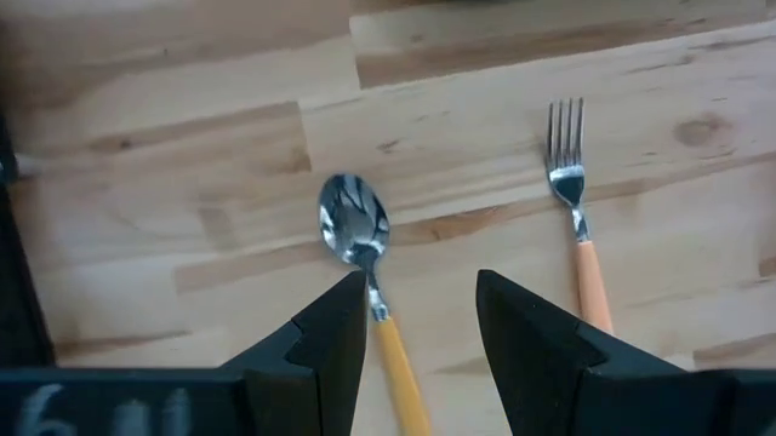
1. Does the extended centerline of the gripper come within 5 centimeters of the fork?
no
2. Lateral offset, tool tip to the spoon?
left: 3.5 centimeters
